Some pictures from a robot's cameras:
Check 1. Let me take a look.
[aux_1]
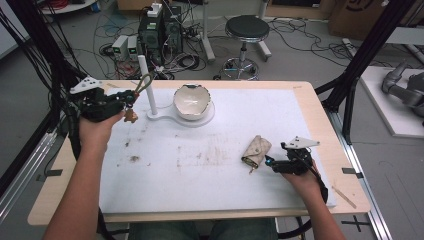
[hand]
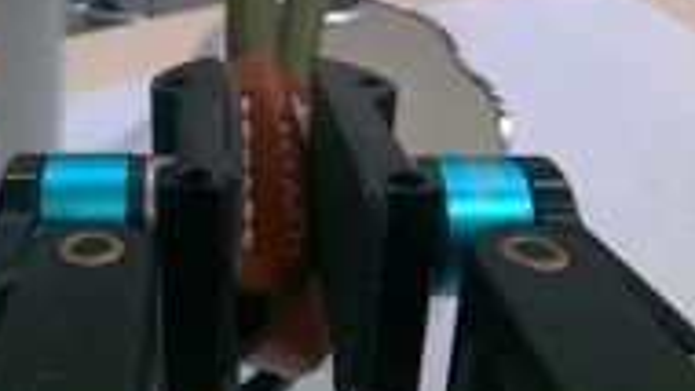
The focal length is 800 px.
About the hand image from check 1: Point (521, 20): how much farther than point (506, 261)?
53.6 cm
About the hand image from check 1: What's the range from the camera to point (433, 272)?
8.5 cm
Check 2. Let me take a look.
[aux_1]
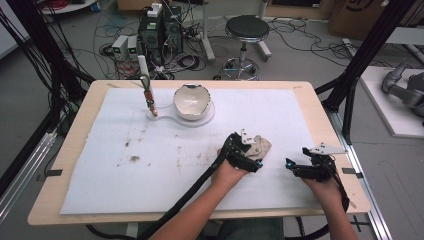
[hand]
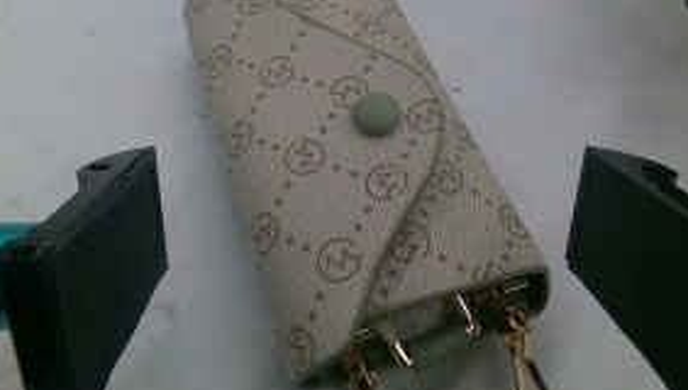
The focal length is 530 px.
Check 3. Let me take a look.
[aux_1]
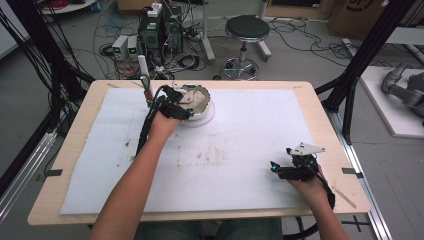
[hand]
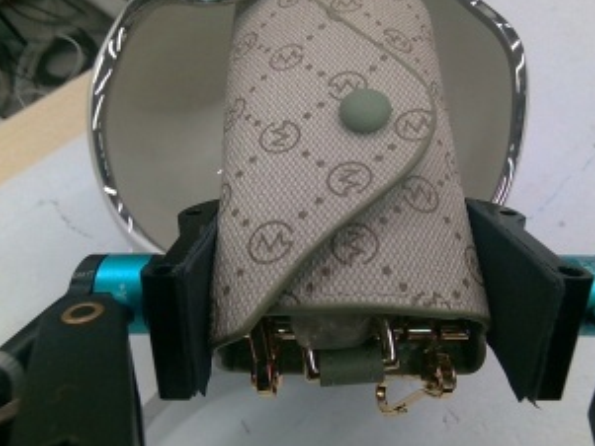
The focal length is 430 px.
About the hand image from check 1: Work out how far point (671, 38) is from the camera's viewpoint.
64.9 cm
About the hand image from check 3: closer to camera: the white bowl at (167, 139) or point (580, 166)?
The white bowl at (167, 139)
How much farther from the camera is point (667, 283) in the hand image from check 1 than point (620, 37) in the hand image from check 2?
25.2 cm
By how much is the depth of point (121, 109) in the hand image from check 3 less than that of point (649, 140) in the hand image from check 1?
40.3 cm
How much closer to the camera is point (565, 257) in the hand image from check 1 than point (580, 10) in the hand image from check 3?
17.0 cm
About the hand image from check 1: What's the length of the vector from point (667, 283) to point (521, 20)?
25.0 cm
